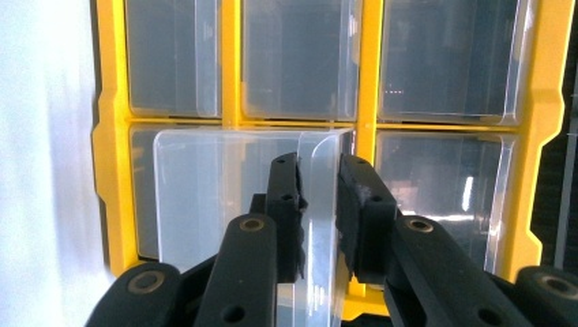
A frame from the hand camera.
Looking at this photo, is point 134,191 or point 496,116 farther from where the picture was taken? point 134,191
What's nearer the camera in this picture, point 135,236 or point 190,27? point 190,27
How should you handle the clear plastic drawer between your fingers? Grip it gently but firmly and move it in a straight line so the thin plastic doesn't crack or jam.
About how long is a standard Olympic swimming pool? A standard Olympic swimming pool is 50 meters long.
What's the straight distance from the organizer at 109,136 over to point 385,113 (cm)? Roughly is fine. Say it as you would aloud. twenty centimetres
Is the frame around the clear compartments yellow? Yes, it's yellow.
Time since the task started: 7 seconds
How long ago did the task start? 7 seconds ago
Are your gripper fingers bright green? No, your gripper fingers are black.
